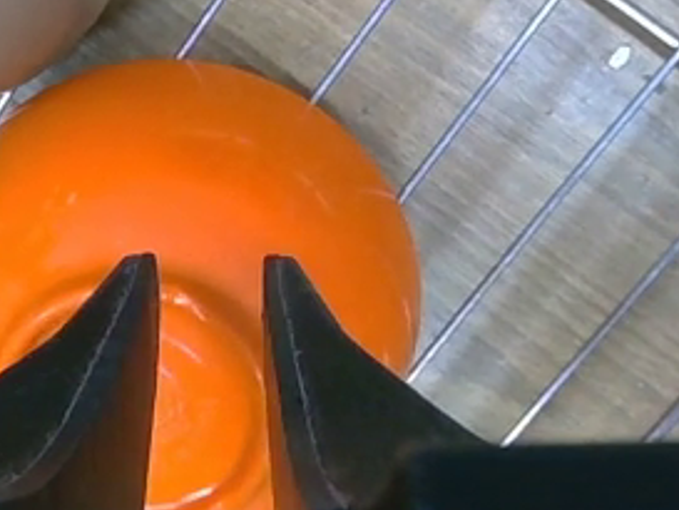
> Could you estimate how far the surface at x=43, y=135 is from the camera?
200 millimetres
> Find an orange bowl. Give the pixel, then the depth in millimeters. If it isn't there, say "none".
x=195, y=195, 189 millimetres
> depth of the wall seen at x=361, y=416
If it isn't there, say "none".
none
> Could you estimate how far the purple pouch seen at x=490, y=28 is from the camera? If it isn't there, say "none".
none
